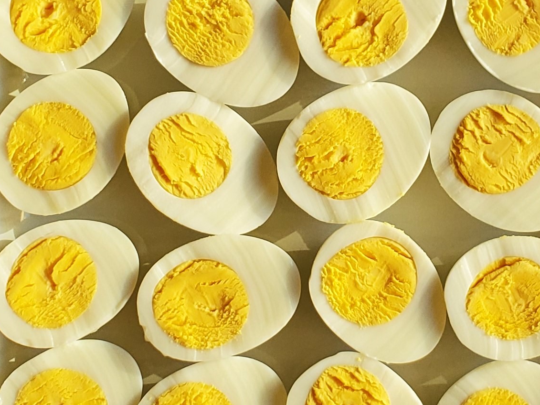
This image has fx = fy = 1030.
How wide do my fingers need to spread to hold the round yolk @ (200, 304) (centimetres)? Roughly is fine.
4 cm.
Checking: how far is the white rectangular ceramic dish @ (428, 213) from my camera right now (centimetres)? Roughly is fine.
41 cm.
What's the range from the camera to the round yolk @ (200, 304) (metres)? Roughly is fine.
0.39 m.
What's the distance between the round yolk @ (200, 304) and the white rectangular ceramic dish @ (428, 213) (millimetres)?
96 mm.
